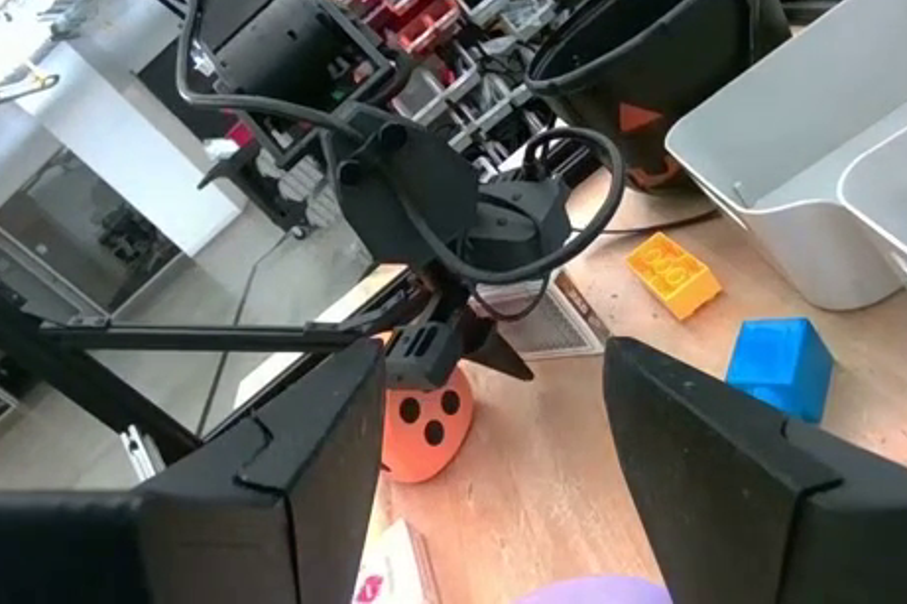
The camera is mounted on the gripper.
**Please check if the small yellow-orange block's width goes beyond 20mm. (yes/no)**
yes

